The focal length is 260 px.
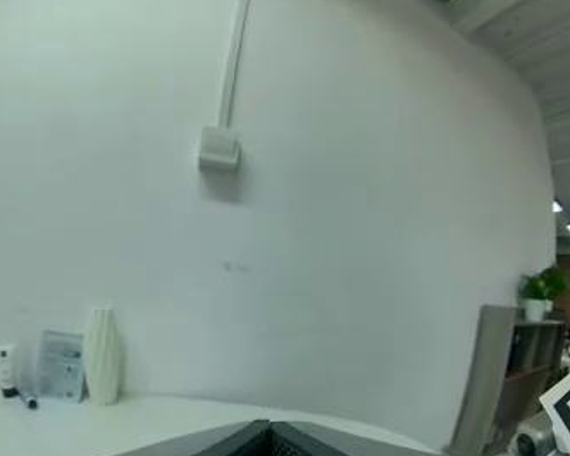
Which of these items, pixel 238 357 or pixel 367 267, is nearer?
pixel 238 357

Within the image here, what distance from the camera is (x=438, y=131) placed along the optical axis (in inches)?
35.52

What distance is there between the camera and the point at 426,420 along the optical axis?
2.356ft

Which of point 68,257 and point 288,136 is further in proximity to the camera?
point 288,136

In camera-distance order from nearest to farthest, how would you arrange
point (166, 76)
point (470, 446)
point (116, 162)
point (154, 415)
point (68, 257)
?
point (154, 415) < point (68, 257) < point (116, 162) < point (166, 76) < point (470, 446)

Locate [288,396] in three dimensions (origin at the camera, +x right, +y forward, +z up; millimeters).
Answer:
(15, 568, -425)

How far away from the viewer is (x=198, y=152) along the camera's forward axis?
55.7 cm

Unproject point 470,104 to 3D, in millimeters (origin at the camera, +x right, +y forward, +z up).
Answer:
(812, 1034, 585)

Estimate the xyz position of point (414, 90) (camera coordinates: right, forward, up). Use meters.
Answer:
(0.461, 0.893, 0.513)

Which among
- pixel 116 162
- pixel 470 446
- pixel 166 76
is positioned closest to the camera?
pixel 116 162

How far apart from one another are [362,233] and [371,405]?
1.692 feet

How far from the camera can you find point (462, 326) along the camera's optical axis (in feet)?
2.709

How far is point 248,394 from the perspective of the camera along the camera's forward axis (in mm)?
536

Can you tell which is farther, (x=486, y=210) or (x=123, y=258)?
(x=486, y=210)

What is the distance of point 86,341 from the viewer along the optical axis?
1.284 feet

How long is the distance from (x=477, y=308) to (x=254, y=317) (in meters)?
0.888

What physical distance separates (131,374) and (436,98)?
1329 millimetres

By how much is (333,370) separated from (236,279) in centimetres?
36.1

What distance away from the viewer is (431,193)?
0.836 m

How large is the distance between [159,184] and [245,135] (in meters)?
0.238

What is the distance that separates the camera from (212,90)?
2.080 feet

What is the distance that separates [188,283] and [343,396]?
0.526 m

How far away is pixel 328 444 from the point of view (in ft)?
0.229
